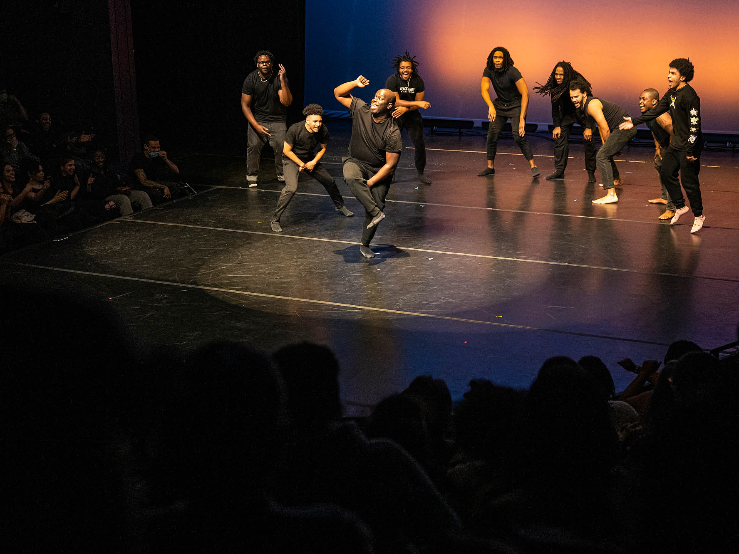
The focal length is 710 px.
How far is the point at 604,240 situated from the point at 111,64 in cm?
670

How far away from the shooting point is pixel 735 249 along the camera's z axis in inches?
259

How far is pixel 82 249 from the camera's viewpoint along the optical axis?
6.48 metres

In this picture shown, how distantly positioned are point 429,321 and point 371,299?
22.9 inches

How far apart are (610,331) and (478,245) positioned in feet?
7.51

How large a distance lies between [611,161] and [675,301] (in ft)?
12.7

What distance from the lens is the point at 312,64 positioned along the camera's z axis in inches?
661

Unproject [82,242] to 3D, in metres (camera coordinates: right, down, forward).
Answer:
(-2.67, -0.32, 6.71)

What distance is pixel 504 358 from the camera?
428cm

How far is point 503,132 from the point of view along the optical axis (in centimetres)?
1537

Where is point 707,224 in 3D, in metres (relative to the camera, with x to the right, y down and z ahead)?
(3.60, -0.56, 7.55)

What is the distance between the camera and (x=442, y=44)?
1550 cm

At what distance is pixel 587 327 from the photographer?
4709 millimetres

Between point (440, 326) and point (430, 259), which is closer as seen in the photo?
point (440, 326)

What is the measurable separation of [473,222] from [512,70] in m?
3.14

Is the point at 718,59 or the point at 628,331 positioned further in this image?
the point at 718,59

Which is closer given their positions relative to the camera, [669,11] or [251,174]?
[251,174]

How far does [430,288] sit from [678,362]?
10.9ft

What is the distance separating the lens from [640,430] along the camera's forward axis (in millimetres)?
2237

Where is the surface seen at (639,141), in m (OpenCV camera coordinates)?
(5.25, -2.63, 13.81)

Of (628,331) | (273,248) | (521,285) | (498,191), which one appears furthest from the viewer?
(498,191)

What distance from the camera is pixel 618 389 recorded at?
3.88 metres

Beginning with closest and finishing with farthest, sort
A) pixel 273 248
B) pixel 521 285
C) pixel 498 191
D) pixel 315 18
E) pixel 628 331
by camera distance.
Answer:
pixel 628 331 → pixel 521 285 → pixel 273 248 → pixel 498 191 → pixel 315 18
